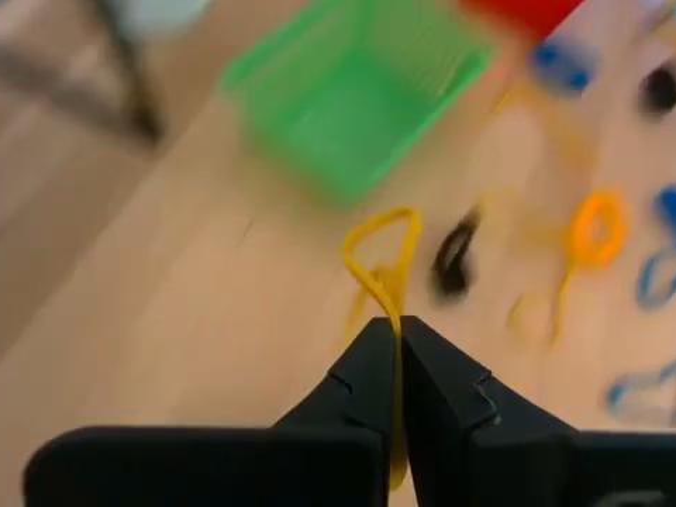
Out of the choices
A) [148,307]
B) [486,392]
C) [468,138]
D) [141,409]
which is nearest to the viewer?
[486,392]

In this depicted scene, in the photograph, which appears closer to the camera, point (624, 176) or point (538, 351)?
point (538, 351)

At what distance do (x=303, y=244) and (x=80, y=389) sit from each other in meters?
0.149

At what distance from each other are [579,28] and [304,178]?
30.9cm

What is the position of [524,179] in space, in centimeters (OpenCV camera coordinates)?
(14.2, -5.6, 34.2)

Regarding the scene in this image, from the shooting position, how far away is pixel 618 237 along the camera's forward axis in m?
0.332

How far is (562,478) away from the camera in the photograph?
1.45 inches

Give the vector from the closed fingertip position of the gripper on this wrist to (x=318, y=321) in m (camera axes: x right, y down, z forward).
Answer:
(-0.024, 0.022, 0.170)

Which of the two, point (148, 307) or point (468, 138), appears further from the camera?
point (468, 138)

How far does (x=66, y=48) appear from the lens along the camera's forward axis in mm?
324

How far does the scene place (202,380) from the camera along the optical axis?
25.6 cm

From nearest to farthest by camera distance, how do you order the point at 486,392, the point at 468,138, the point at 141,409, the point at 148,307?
the point at 486,392
the point at 141,409
the point at 148,307
the point at 468,138

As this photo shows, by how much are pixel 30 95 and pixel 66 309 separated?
0.503 ft

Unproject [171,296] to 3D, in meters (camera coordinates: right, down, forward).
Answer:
(-0.099, 0.026, 0.271)

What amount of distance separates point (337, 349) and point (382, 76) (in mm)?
215

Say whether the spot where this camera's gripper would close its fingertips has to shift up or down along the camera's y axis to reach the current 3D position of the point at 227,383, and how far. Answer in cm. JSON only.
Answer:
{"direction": "down", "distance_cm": 5.4}

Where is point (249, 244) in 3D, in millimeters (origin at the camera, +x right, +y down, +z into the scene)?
(-56, -6, 291)

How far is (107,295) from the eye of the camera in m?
0.266

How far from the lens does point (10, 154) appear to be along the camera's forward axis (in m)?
0.289

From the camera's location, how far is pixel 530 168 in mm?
347

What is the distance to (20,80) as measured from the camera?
0.309 meters

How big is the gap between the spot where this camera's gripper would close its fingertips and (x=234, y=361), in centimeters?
17.5

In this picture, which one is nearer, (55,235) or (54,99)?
(55,235)

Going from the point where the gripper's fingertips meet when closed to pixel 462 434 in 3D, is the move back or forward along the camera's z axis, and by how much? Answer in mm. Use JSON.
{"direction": "back", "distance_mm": 50}

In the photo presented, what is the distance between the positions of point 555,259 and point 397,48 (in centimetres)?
19.7

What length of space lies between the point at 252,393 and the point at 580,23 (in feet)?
1.420

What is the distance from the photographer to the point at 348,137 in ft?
1.083
